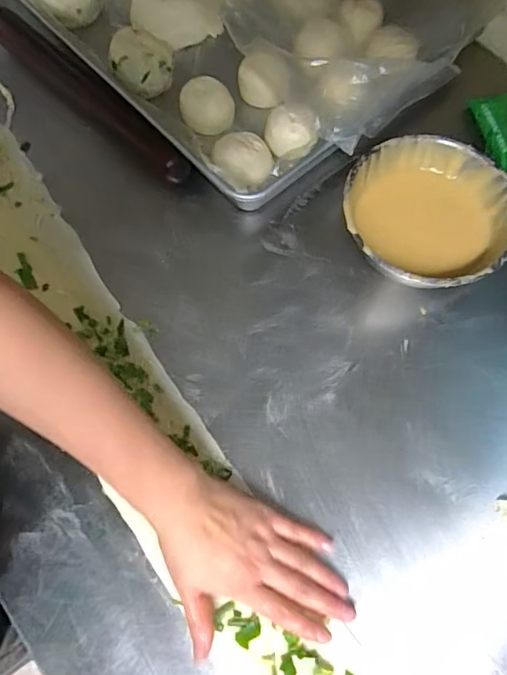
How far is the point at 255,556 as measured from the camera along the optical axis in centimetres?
36.1

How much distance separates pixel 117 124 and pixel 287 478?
0.434m

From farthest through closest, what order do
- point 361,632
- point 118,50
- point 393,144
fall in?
point 118,50
point 393,144
point 361,632

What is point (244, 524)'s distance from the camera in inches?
14.52

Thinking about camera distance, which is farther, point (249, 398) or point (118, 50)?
point (118, 50)

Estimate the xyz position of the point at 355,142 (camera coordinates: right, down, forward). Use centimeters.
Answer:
(10.4, -19.8, 46.6)

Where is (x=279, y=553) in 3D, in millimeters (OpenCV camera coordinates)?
(22, 177, 371)

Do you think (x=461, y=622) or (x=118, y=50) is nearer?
(x=461, y=622)

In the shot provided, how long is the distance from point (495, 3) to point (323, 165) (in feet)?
0.946

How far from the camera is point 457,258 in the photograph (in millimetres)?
457

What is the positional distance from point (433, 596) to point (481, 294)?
0.306 m

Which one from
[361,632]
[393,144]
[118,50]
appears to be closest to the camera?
[361,632]

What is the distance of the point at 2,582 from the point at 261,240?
15.65 inches

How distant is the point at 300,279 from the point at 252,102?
0.253 meters

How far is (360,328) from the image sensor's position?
46.6 cm

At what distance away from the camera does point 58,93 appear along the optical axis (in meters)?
0.582

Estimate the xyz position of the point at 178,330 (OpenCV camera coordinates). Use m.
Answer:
(-0.075, -0.006, 0.469)

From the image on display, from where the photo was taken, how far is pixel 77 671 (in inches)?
14.55

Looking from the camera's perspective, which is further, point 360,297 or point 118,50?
point 118,50

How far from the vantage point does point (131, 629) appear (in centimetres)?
37.8

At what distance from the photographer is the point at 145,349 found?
465mm

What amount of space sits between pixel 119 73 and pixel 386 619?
62.9cm

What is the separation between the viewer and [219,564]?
0.353 meters
